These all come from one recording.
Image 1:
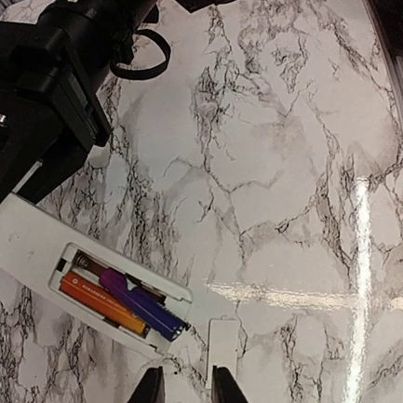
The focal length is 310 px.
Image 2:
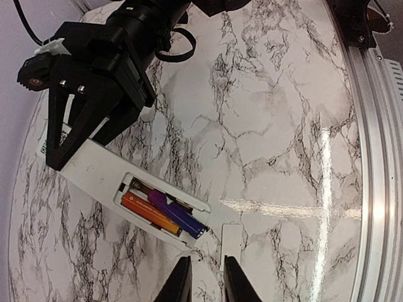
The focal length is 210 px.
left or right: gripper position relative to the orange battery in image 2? Right.
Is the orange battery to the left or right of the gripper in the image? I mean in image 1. Left.
